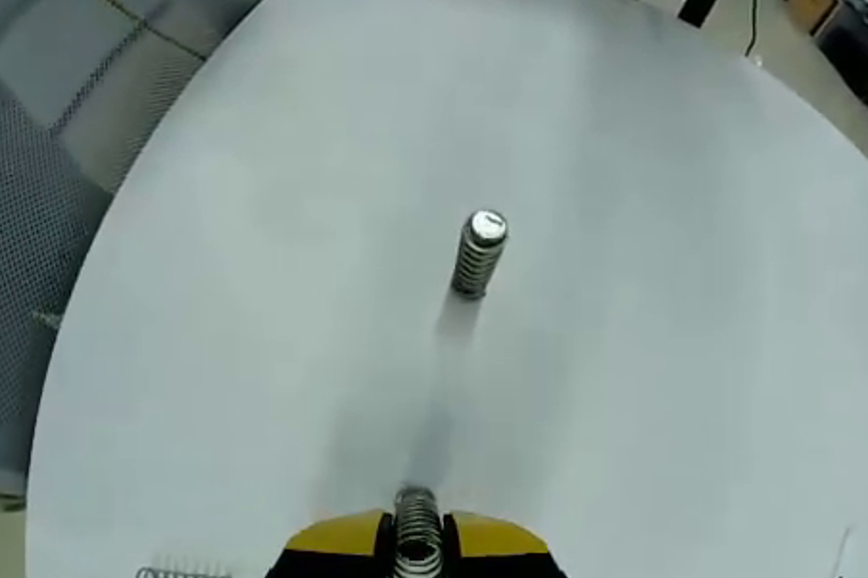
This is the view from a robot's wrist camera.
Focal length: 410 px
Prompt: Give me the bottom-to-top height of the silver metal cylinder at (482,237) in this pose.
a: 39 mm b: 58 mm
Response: b: 58 mm

